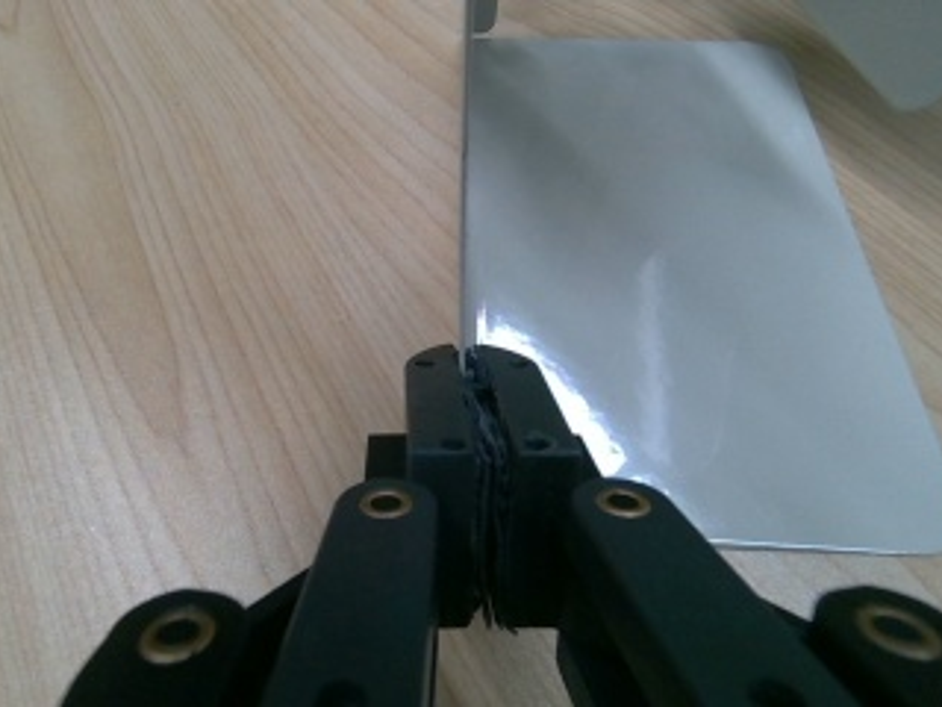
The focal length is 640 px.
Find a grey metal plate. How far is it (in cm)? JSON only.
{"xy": [669, 272], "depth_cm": 13.6}
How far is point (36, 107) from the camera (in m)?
0.16
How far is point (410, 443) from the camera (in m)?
0.07
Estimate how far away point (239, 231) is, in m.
0.14
